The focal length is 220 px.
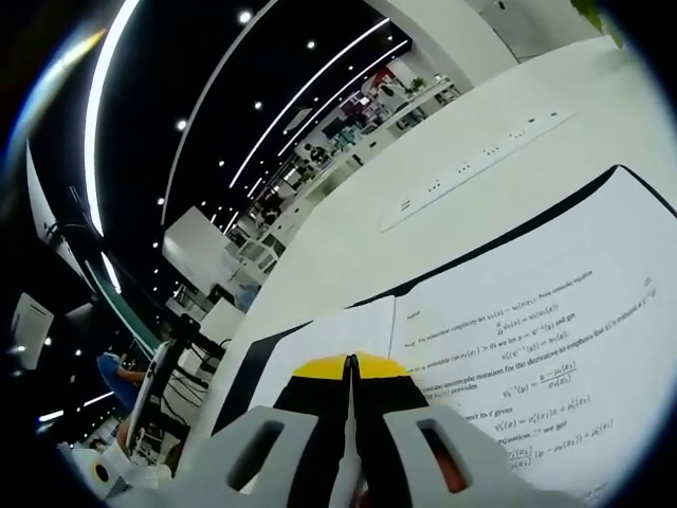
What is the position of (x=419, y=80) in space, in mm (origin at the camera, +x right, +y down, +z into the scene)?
(1671, -4097, 3741)

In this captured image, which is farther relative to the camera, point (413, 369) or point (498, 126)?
point (498, 126)

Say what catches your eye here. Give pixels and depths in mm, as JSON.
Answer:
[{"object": "printed page", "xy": [517, 348], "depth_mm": 74}]

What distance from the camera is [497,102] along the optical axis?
0.988ft

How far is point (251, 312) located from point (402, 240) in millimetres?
467

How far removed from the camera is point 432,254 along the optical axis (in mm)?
181

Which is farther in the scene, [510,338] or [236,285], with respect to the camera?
[236,285]

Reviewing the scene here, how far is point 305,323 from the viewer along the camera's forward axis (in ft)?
0.883

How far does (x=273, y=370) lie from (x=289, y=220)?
245.5cm

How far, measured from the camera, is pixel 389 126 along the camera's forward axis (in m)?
1.911

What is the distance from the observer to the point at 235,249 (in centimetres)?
342.4

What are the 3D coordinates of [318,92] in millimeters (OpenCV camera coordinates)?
(-770, -4595, 4908)

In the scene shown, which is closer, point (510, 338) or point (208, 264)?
point (510, 338)

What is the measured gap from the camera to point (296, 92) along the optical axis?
12.835 feet

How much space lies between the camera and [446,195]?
0.227 metres

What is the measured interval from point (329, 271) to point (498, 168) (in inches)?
10.31

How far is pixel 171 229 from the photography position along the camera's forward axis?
3.569 meters

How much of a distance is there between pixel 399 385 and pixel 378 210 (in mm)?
314
